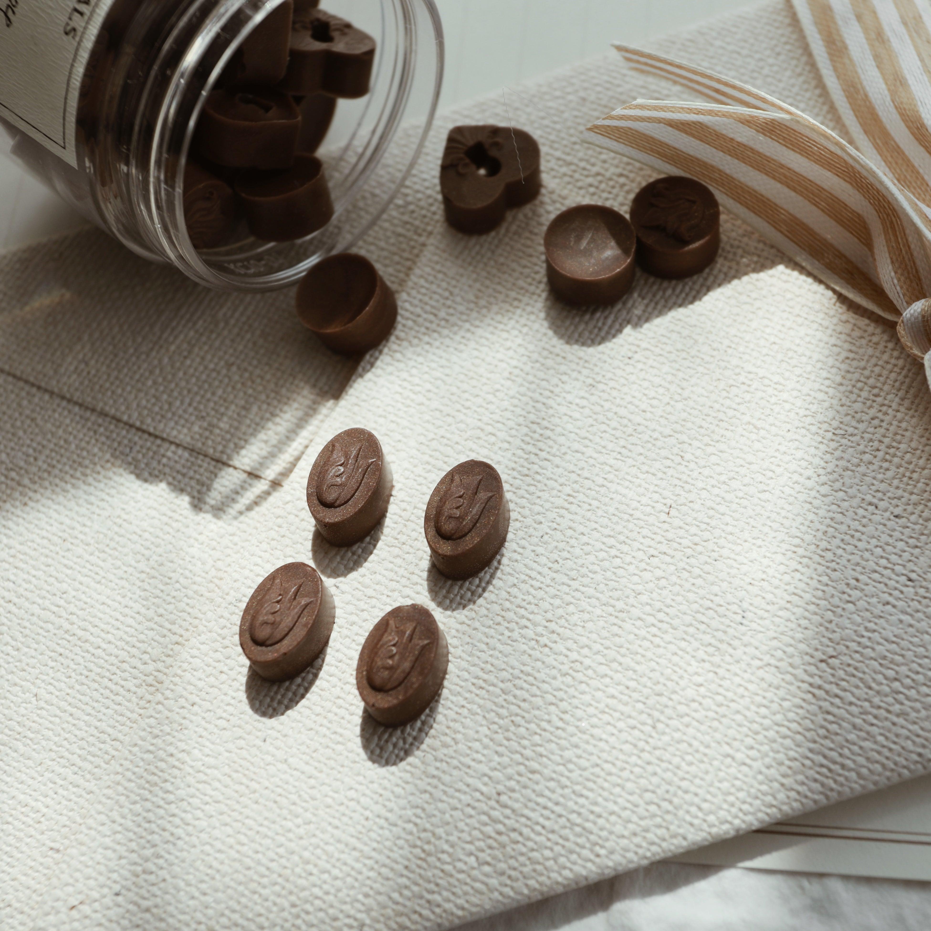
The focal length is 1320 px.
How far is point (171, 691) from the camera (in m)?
0.13
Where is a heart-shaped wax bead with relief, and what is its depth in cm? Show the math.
Location: (487, 175)
Opposite edges: (452, 226), (520, 129)
Size in pixels = √((520 − 452)² + (226 − 129)²) = 118 px
Physical size ≈ 1.3 cm
Depth = focal length × physical size ÷ size in pixels = 1320 × 1.3 ÷ 118 = 14.5 cm
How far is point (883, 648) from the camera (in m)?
0.12
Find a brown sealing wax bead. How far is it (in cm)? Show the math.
Location: (287, 622)
Opposite edges: (265, 678), (307, 565)
Size in pixels = √((307 − 265)² + (678 − 565)²) = 121 px
Physical size ≈ 1.2 cm
Depth = focal length × physical size ÷ size in pixels = 1320 × 1.2 ÷ 121 = 13.1 cm
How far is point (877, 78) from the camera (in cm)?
14.4
